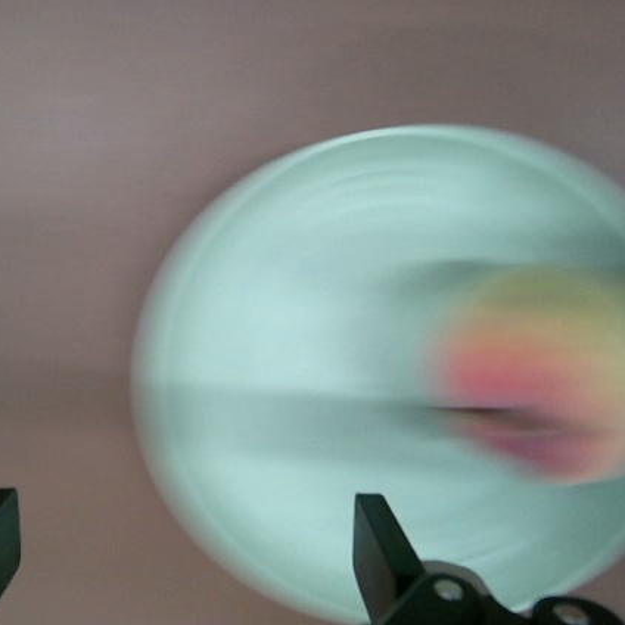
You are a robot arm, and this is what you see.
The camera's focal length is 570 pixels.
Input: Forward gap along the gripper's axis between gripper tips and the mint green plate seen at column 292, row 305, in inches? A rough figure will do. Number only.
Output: 4
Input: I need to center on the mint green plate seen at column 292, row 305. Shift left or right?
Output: right
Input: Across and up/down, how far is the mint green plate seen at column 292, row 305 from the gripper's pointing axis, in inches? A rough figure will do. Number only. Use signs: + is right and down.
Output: 2, -2
